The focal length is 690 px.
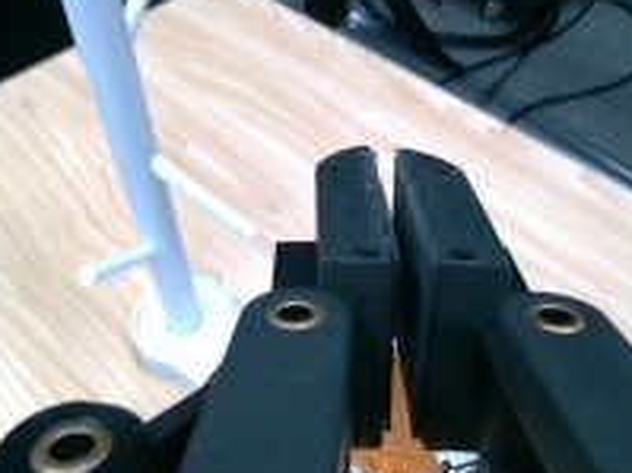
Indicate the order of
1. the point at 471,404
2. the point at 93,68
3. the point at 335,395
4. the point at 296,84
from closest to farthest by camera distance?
the point at 335,395 < the point at 471,404 < the point at 93,68 < the point at 296,84

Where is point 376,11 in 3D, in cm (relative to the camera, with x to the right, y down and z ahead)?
(15.3, -57.2, 170.9)

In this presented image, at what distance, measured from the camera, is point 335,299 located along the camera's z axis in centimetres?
7.6

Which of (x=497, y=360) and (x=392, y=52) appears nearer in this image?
(x=497, y=360)

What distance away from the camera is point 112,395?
378mm

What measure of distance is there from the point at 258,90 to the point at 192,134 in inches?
2.67

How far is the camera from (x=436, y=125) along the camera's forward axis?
50.1 centimetres

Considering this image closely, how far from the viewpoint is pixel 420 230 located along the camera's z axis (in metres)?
0.086

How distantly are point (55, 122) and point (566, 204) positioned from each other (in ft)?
1.240

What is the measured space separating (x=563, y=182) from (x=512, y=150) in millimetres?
43

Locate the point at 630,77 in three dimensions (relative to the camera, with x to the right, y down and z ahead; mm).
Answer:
(713, -360, 1526)

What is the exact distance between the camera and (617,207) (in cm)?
44.2

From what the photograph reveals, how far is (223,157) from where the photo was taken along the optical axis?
49.2cm

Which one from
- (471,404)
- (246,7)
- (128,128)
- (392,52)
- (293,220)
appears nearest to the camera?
(471,404)

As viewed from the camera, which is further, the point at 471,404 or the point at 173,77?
the point at 173,77

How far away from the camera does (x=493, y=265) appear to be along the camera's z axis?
3.06 inches

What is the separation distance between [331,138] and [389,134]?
0.137ft

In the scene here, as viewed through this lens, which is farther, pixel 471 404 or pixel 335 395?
pixel 471 404

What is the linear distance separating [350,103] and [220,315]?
21.2cm

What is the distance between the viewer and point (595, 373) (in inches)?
2.54

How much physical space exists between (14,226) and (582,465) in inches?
18.11

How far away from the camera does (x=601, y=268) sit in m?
0.413

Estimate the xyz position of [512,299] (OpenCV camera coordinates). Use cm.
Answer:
(2.2, 0.7, 7.6)
